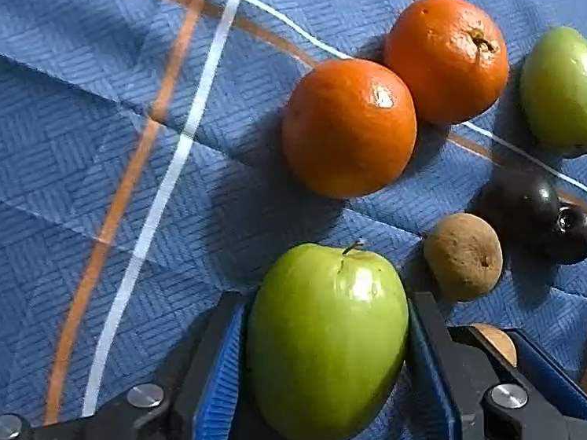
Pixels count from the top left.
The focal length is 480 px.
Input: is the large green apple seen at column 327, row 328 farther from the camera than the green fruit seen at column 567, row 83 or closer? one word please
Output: Closer.
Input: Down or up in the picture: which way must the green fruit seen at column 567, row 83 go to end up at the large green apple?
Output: Down.
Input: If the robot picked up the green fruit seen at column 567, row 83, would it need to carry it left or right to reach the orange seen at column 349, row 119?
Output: Left.
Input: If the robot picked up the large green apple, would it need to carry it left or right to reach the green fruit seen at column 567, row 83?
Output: Right.
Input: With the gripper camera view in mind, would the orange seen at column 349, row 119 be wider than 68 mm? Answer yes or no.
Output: No.
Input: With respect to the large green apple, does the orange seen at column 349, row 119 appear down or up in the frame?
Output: Up.
